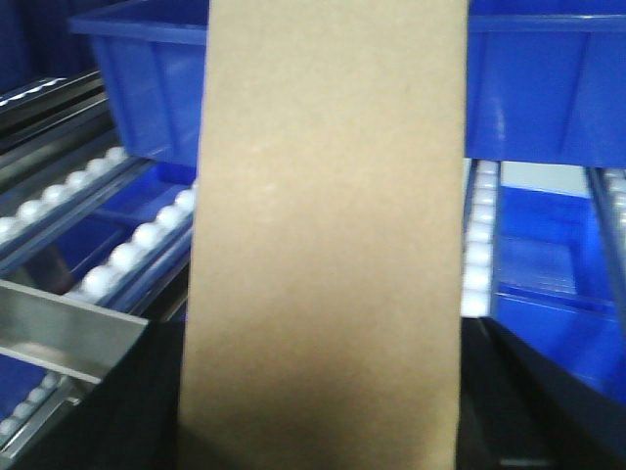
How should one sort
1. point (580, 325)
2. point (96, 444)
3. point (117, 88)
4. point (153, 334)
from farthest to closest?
point (580, 325) > point (117, 88) > point (153, 334) > point (96, 444)

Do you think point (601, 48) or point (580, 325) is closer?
point (601, 48)

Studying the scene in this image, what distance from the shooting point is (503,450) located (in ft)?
0.23

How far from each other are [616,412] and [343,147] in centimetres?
5.9

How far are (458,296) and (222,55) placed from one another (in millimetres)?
62

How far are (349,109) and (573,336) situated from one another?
1.10 m

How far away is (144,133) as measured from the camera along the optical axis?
62.8 centimetres

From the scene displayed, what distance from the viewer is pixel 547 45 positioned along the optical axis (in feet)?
1.60

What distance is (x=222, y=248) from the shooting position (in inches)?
3.47

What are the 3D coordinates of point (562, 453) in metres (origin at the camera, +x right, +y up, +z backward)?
(0.036, -0.033, -0.069)

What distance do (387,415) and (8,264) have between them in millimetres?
498

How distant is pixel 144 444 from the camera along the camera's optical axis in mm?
71

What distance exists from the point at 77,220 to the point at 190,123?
0.579ft

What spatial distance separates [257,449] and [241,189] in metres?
0.05

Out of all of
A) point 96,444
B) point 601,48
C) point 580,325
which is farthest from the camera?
point 580,325

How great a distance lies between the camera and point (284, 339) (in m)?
0.09

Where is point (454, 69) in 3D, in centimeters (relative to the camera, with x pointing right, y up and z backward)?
(2.6, 2.8, -8.9)

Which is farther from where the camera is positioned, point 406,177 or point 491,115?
point 491,115

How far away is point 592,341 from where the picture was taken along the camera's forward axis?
3.263ft

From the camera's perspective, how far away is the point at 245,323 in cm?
8.6

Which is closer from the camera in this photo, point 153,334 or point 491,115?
point 153,334

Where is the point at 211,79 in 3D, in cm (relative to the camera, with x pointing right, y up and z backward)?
(-1.9, 2.7, -9.2)

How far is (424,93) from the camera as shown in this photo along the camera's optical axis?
0.09m
